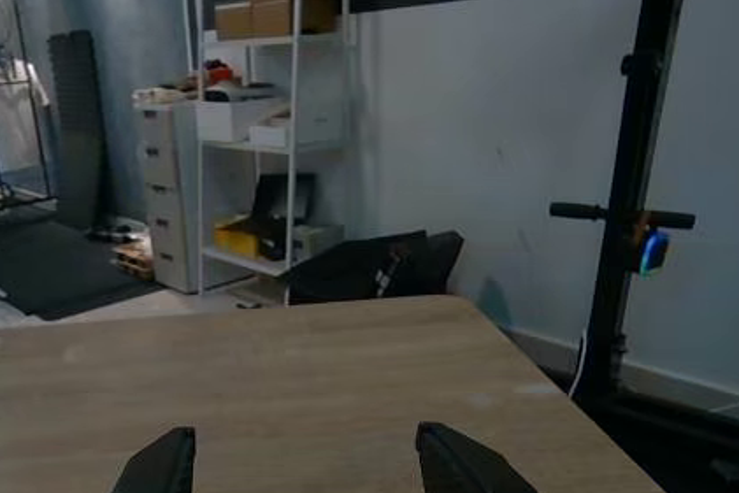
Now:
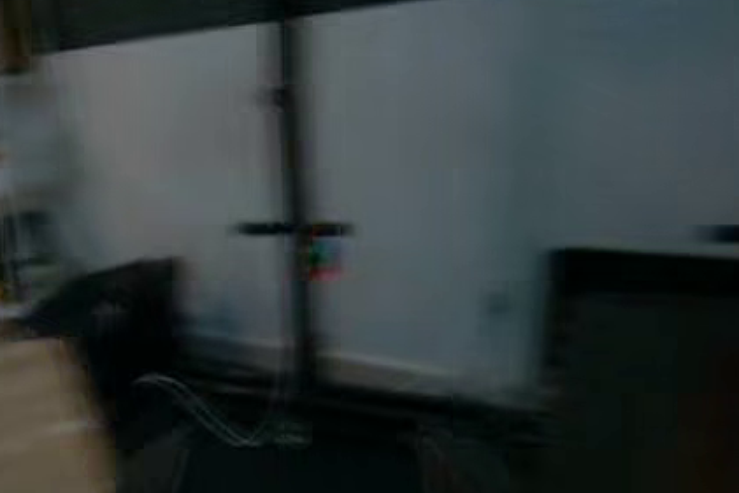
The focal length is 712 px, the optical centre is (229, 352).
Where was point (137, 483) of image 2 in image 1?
on the gripper
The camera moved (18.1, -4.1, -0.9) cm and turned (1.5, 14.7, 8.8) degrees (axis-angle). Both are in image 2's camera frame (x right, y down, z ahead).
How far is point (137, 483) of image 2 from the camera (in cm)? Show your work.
In image 1: it moves with the camera, so can't triangulate
Estimated depth ≈ 8.5 cm
